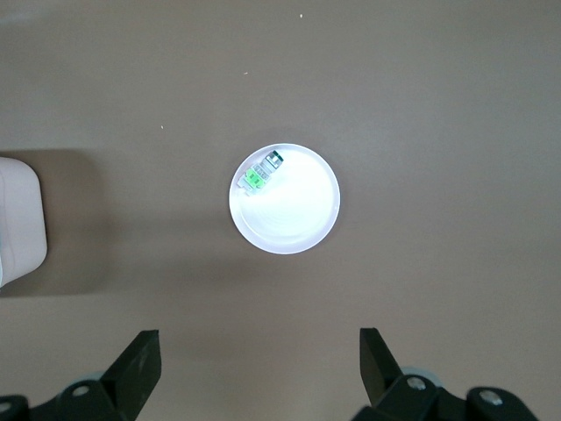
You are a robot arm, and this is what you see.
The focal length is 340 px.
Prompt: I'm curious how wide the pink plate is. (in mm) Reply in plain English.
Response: 187 mm wide.

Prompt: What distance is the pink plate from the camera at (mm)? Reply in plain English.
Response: 580 mm.

